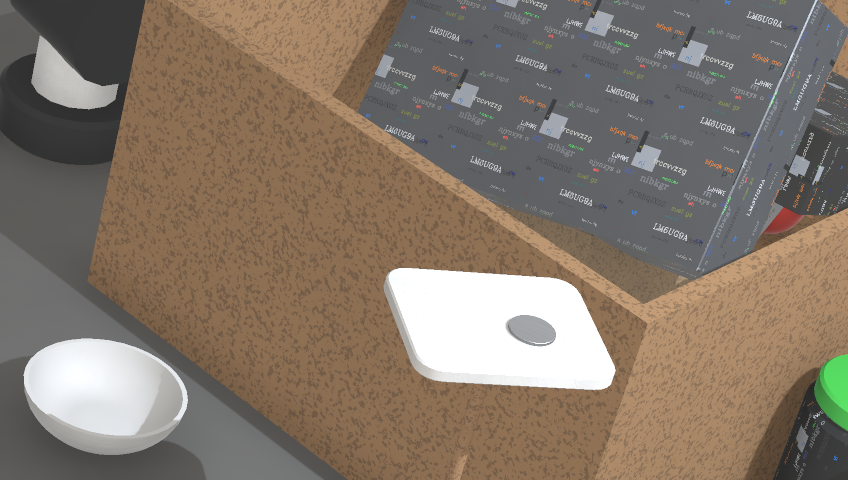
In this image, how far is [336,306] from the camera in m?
1.638

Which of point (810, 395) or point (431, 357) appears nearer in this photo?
point (431, 357)

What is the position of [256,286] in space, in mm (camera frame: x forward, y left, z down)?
(1680, 103, 29)

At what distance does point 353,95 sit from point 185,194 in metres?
0.222

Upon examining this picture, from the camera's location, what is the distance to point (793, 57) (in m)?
1.684

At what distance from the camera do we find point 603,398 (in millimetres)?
1518

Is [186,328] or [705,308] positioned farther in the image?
[186,328]

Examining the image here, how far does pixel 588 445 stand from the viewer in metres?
1.534

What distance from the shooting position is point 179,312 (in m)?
1.733

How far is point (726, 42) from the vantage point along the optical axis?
1.708 meters

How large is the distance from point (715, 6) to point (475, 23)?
0.172 meters

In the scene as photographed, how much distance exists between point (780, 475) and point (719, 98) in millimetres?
237

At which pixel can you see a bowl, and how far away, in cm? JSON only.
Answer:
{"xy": [104, 395], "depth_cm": 167.7}

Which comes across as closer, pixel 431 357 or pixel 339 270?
pixel 431 357

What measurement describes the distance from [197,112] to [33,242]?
7.78 inches

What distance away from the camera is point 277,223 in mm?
1653

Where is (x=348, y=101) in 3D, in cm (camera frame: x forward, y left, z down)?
(188.5, 5.2, -9.5)

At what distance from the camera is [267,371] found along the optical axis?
5.556ft
